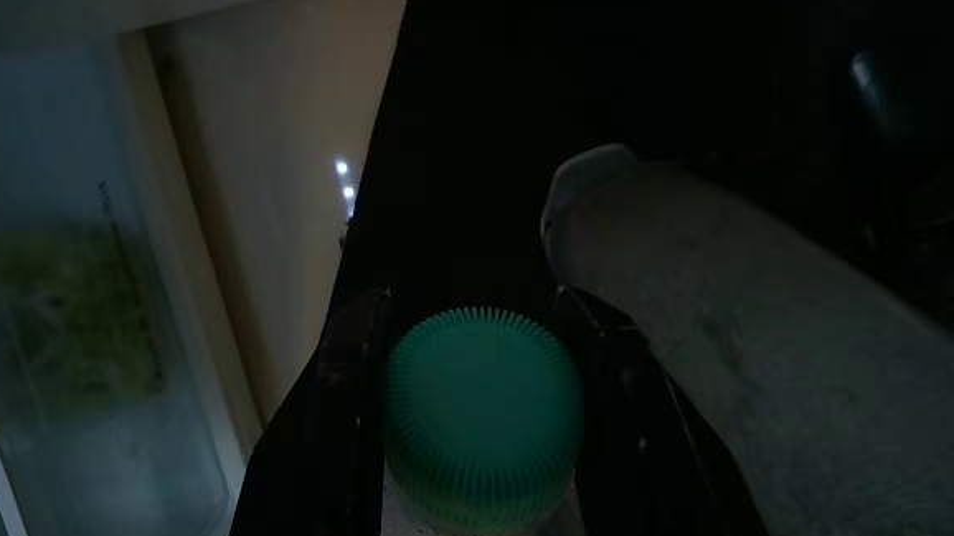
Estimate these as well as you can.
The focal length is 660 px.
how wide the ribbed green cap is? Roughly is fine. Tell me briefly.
Somewhere near 1 in.
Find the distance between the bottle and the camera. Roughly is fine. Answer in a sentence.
That's 3 in.
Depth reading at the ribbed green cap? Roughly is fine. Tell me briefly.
4 in or so.
